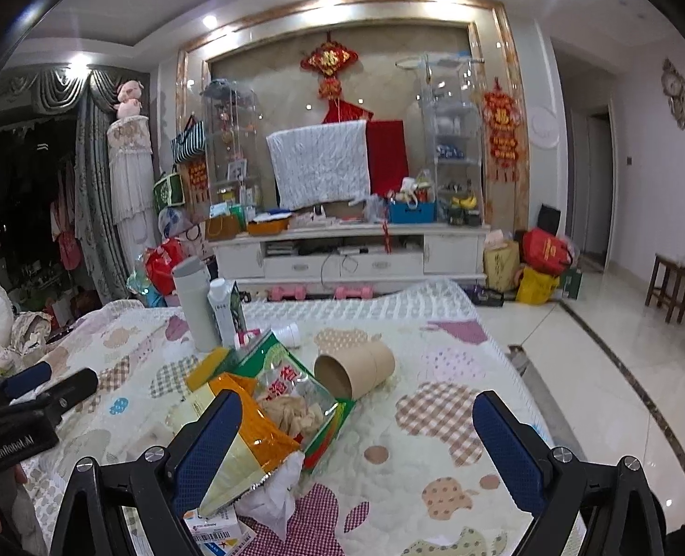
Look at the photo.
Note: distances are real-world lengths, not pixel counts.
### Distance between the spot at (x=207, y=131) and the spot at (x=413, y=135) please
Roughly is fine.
1.6 meters

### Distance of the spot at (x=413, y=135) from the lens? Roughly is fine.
1.9 meters

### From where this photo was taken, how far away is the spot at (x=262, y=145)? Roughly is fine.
2.1 meters

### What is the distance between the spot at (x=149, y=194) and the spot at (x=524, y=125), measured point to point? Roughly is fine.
3.2 meters

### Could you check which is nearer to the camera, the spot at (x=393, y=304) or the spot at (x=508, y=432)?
the spot at (x=508, y=432)

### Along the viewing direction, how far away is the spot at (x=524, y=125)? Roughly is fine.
1.6 meters

